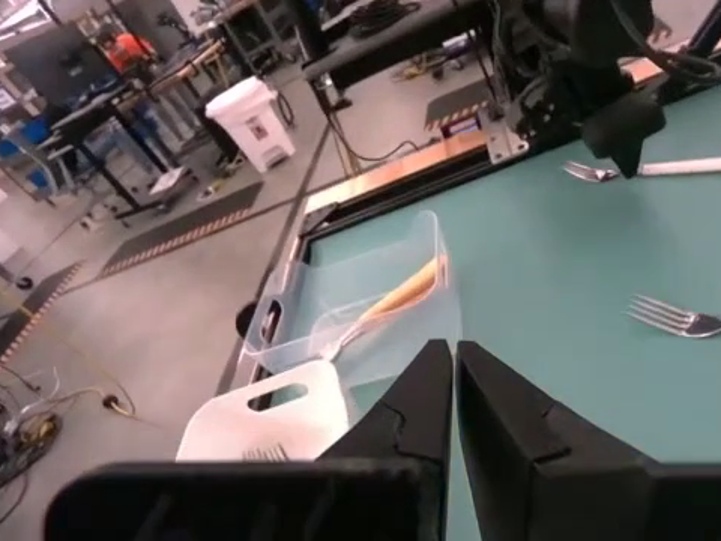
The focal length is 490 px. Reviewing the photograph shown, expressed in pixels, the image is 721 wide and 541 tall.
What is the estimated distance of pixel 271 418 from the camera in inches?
15.97

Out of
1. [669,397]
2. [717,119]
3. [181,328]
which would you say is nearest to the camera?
[669,397]

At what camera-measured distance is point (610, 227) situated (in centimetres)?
44.2

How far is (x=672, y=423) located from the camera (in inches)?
11.30

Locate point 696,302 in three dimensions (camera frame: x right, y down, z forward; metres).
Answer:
(0.251, 0.024, 0.339)

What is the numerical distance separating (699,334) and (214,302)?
2575 millimetres

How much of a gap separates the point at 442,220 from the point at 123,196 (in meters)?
4.174

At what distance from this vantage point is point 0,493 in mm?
2249

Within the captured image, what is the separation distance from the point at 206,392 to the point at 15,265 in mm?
3825

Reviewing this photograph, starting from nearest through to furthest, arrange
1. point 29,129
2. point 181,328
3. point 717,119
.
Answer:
point 717,119
point 181,328
point 29,129

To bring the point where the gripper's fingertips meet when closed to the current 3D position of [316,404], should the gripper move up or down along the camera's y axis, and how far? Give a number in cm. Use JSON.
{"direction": "down", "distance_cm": 8.8}

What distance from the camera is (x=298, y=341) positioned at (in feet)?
1.442

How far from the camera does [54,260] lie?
4574 millimetres

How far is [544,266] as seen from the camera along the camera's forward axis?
449 millimetres

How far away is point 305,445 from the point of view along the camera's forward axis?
1.351 feet

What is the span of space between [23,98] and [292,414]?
5.471 meters

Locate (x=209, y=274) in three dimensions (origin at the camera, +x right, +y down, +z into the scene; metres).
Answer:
(-0.881, 0.023, 2.967)

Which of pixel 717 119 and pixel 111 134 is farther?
pixel 111 134

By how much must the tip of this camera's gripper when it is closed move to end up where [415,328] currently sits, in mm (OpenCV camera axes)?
(28, 31, 320)

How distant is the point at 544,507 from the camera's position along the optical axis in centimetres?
5.4

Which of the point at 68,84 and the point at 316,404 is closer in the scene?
the point at 316,404

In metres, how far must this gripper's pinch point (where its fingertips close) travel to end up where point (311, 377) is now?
0.293

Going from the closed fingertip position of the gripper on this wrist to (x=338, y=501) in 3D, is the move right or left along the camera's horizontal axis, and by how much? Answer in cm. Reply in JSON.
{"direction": "left", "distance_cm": 2.3}

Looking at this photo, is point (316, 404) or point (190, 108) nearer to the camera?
point (316, 404)

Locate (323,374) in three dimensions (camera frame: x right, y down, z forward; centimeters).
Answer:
(-2.8, 8.1, 38.3)

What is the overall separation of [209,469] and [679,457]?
0.325 m

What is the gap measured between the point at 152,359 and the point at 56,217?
3.522 metres
